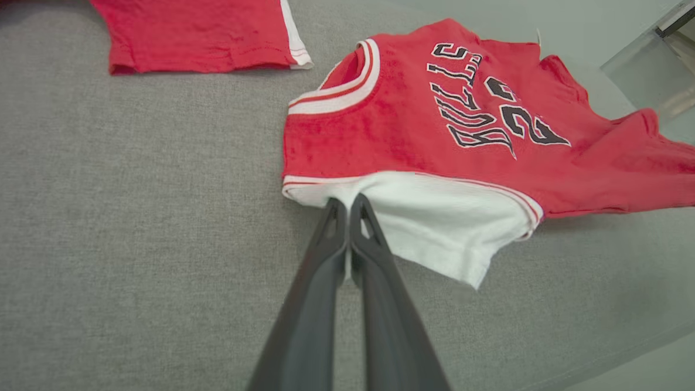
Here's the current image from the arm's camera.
**What's the depth of the spot at pixel column 24, row 87 in this frame (cm)? A rough figure will do.**
It's roughly 18 centimeters from the lens.

**Camera-to-spot at pixel column 612, row 220 range (cm)? A rough figure will do.**
It's 33 centimeters away.

**What distance separates the spot at pixel column 510, row 248 from the spot at pixel column 113, row 21 (cm)? A rough figure will do.**
That's roughly 37 centimeters.

**I'd like the distance from the camera to the spot at pixel column 113, row 21. I need it in cm. A rough figure will do.**
Maybe 20 centimeters.

**Which is farther out, the spot at pixel column 510, row 248 or the spot at pixel column 244, row 265?**
The spot at pixel column 510, row 248 is deeper.

**Find the distance between the spot at pixel column 24, row 87 and the spot at pixel column 90, row 219. I need it in cm. A rough figure will do.**
They're about 11 centimeters apart.

**So how far away from us is the spot at pixel column 250, row 112 in this picture (cm)? A rough figure will do.**
I'd estimate 22 centimeters.

**How far away from the viewer does the spot at pixel column 90, row 219 sit (cm)? A rough figure will do.**
Estimated at 16 centimeters.

